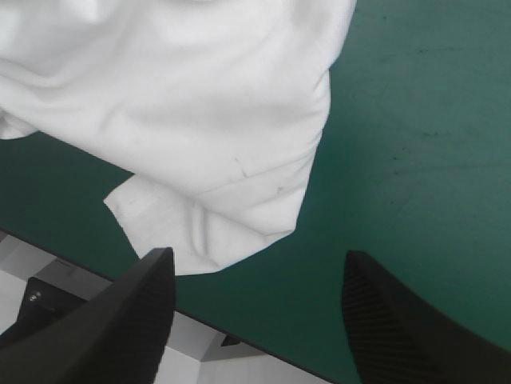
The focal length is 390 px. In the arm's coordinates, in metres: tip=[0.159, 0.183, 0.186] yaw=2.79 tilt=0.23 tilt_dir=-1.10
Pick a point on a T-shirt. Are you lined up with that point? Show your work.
T-shirt: pixel (200, 103)
Where the gripper would land: (286, 197)
Offset right in the picture: about -0.045 m
Offset up in the picture: about 0.050 m
Picture right, in the arm's axes = (cos(yaw), sin(yaw)) = (cos(2.79), sin(2.79)) = (-0.939, 0.344)
Picture up, in the arm's axes = (-sin(yaw), cos(yaw)) = (-0.344, -0.939)
Move = offset right * picture right + offset up * picture up = -0.045 * (-0.939, 0.344) + 0.050 * (-0.344, -0.939) = (0.025, -0.062) m
New position = tip + move = (0.159, 0.183) + (0.025, -0.062) = (0.184, 0.121) m
Distance to move = sqrt(0.025^2 + (-0.062)^2) = 0.067 m
Lined up (within 0.02 m)? 0.067 >= 0.02, so no
